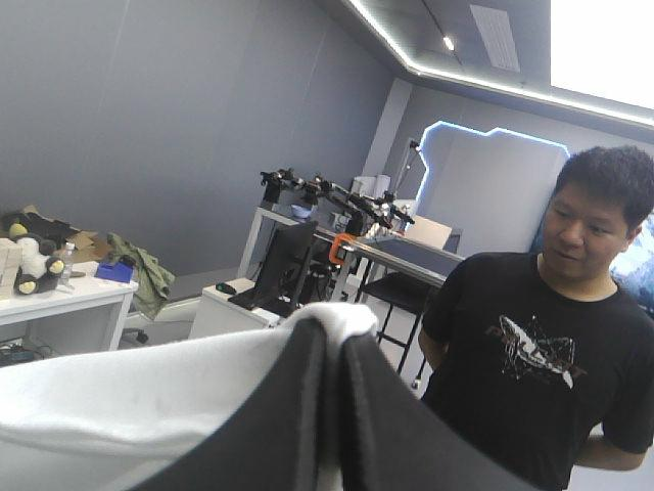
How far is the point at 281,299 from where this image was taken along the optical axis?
258.4cm

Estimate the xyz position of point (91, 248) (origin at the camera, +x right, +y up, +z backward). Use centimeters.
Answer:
(-112.8, -12.7, -245.1)

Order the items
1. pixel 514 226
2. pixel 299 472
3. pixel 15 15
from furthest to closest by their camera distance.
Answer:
pixel 514 226
pixel 15 15
pixel 299 472

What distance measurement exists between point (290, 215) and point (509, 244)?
3.051 metres

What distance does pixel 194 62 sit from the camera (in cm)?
314.4

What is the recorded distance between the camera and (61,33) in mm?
2387

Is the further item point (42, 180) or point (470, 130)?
point (470, 130)

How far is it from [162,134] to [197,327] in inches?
51.13

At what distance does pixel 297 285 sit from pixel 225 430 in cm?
253.3

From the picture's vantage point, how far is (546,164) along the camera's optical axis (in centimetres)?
526.4

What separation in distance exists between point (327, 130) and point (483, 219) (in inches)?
78.24

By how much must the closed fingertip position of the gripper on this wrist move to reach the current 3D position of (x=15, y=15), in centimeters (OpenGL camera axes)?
(-133.5, 91.8, -206.8)

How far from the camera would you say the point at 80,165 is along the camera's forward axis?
272.2cm

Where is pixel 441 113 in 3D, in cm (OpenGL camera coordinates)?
(131.9, 122.9, -573.3)

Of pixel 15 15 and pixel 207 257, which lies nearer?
pixel 15 15

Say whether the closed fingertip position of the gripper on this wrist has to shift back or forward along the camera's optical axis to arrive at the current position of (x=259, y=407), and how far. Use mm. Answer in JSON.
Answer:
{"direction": "back", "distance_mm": 42}

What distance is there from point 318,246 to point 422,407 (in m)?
2.836

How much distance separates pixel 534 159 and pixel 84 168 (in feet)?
14.261

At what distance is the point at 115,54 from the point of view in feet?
8.752

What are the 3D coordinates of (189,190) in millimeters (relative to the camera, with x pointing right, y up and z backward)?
(-948, 215, -3527)

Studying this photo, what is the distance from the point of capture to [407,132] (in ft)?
19.290

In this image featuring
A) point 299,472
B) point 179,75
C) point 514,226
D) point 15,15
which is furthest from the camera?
point 514,226

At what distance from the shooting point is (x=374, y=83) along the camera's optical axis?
17.452 ft

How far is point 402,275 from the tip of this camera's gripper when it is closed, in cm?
310.2

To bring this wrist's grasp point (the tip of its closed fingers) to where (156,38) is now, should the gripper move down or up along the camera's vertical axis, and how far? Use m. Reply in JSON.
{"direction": "up", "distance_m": 1.057}

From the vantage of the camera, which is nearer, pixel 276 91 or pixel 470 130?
pixel 276 91

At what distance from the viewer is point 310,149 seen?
472.7 cm
